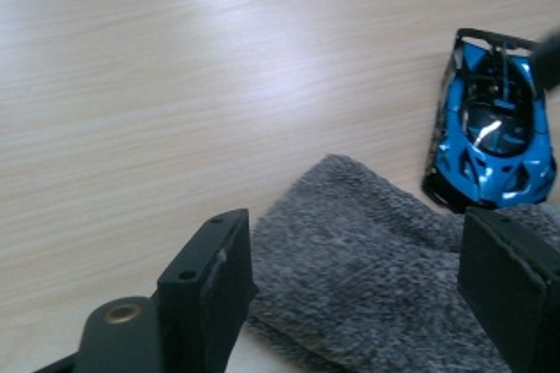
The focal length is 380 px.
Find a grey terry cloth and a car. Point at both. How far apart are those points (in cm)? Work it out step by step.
Grey terry cloth: at (359, 308), depth ≈ 16.2 cm
Car: at (490, 172), depth ≈ 20.7 cm
Difference across the image ≈ 9.8 cm
Depth difference = 20.7 - 16.2 = 4.5 cm
Straight-line distance = √(difference across the image² + depth difference²) = √(9.8² + 4.5²) = 10.8 cm
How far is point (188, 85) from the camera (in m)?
0.260
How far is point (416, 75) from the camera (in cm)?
29.1
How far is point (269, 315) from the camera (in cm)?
16.2
